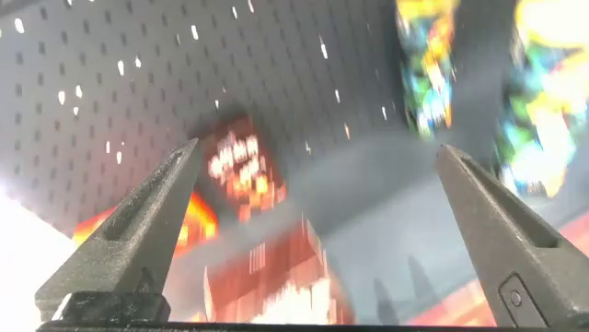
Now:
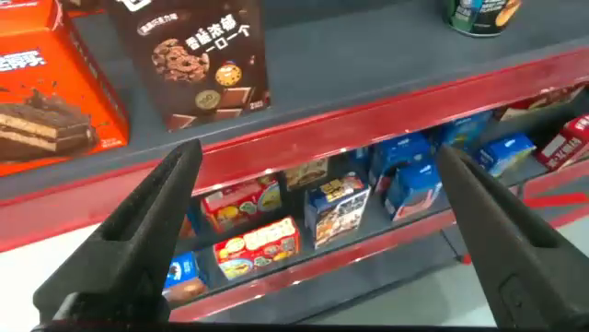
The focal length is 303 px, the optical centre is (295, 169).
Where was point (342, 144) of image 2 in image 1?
out of view
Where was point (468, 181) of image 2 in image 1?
on the gripper
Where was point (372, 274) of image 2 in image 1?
out of view
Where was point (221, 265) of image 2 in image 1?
out of view
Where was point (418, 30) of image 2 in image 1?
hidden
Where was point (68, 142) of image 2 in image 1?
out of view
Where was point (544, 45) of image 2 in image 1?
out of view
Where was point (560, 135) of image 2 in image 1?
out of view
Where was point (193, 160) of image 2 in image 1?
on the gripper
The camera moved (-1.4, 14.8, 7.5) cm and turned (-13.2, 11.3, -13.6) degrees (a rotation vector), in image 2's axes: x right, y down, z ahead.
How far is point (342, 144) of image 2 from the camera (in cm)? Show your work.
Match in image 1: out of view, so can't triangulate
Depth ≈ 27.7 cm
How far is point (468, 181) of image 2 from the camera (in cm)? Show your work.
Match in image 1: it moves with the camera, so can't triangulate
Depth ≈ 10.3 cm
